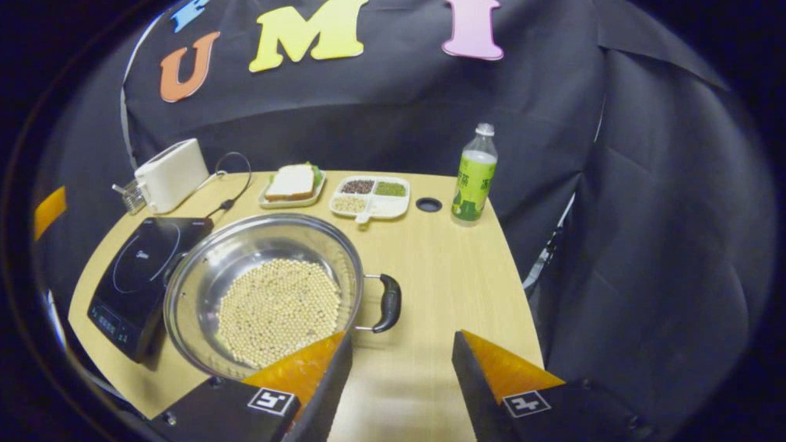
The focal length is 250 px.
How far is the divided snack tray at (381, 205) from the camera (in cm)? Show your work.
Real span ≈ 16.7 cm
Edge pixels: (330, 199), (409, 199)
Span in pixels = 409 - 330 = 79 px
Distance from the camera = focal length × real span / span in pixels = 250 × 16.7 / 79 = 52.8 cm
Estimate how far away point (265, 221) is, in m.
0.34
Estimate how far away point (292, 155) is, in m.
0.70
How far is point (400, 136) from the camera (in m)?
0.67
